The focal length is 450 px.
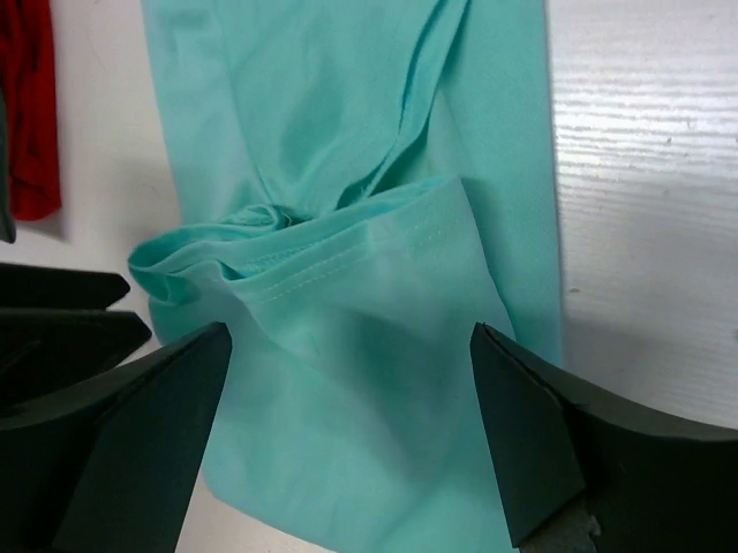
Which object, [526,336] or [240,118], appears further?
[240,118]

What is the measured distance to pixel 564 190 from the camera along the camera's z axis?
6.65 inches

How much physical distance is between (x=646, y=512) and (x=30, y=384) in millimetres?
183

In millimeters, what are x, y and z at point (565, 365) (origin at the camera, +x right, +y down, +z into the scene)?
(78, 33, 180)

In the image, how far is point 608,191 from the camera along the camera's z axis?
0.529 feet

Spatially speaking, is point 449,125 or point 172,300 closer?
point 449,125

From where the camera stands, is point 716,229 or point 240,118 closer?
point 716,229

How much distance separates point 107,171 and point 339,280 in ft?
0.776

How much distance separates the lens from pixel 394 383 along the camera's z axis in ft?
0.621

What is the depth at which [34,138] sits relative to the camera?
343mm

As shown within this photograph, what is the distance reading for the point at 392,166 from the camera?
19.0cm

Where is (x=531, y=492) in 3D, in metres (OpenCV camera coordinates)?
(0.035, 0.045, 0.097)

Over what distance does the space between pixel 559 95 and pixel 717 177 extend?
5.9 centimetres

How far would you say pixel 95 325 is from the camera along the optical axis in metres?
0.165

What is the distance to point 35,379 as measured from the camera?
15.6 cm

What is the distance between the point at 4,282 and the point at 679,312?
0.296 m

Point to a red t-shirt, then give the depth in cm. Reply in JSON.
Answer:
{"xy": [29, 115], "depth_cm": 33.6}

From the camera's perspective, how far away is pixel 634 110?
0.153 metres
